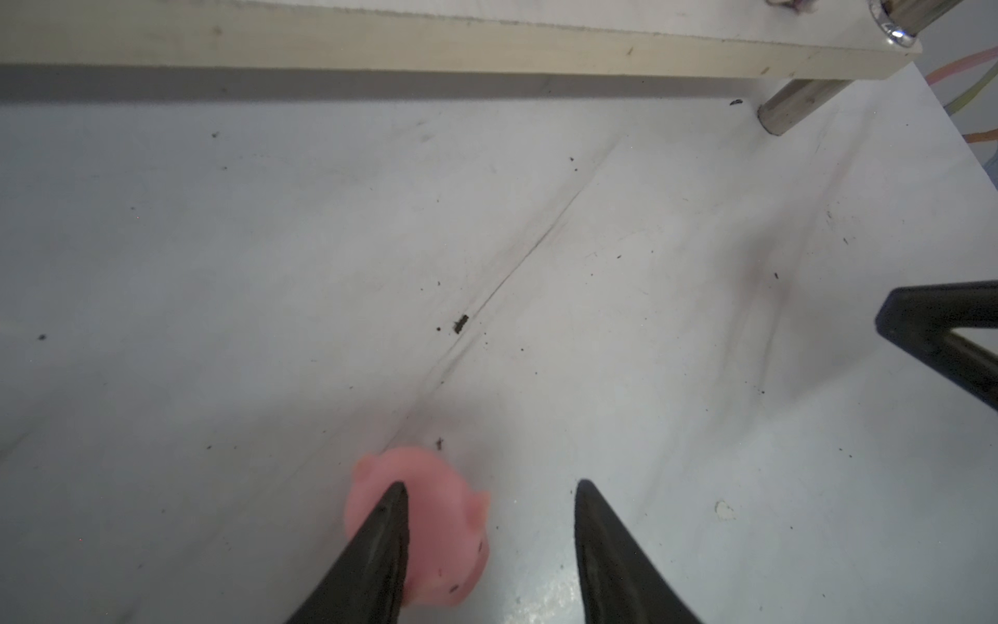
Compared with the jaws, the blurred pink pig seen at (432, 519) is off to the left.
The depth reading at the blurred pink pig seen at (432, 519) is 4 in.
